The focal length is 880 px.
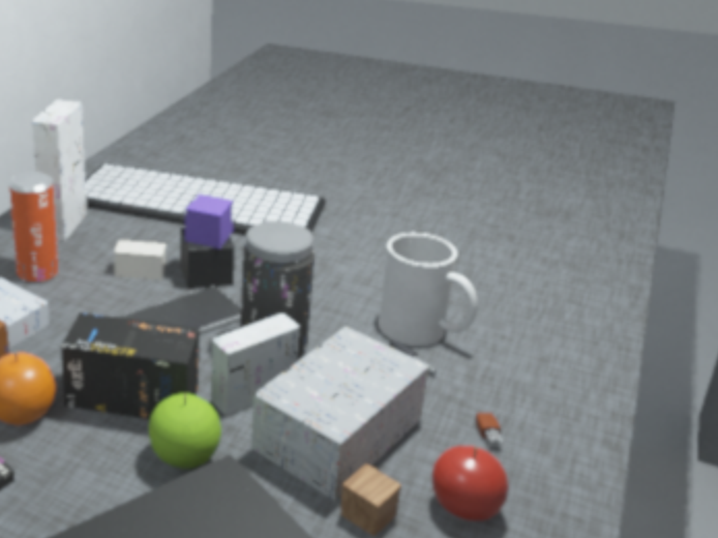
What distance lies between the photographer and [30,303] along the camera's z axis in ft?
3.148

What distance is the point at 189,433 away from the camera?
0.788 m

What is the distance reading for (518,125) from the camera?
166.3 centimetres

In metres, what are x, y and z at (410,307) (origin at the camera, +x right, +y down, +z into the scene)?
(0.051, 0.041, 1.014)

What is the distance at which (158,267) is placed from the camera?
42.65 inches

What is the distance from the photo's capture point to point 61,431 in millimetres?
838

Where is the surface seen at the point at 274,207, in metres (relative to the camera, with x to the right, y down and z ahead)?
(-0.120, -0.085, 1.259)

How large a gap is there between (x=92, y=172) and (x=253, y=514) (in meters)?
0.774

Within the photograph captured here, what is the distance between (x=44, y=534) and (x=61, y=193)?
51.6 centimetres

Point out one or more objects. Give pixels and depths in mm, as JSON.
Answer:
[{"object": "box", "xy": [63, 162], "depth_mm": 1099}, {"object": "cube", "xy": [210, 220], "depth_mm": 1045}]

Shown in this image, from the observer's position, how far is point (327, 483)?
0.815 m

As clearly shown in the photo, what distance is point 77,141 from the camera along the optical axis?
114.1 centimetres

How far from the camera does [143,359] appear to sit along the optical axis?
0.832 m
